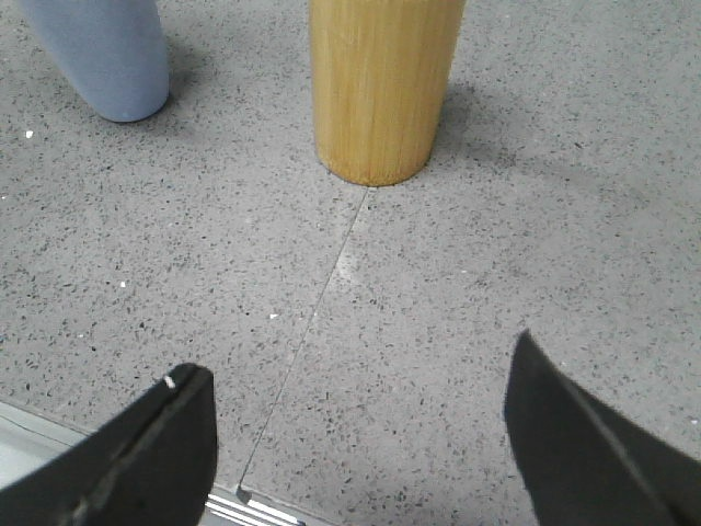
Tell me the distance between the camera and the bamboo holder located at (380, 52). (in cm) Roughly is fine. Digits only.
Answer: 26
Move the end effector until it points at the bamboo holder — how far in each direction, sideways and vertical? (in cm) Roughly is fine.
Answer: right 1, up 7
